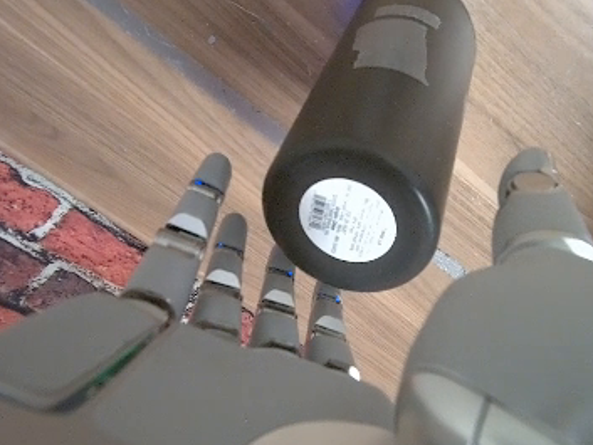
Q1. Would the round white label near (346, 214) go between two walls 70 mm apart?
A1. yes

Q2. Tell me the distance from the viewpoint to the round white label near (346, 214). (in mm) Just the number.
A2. 142

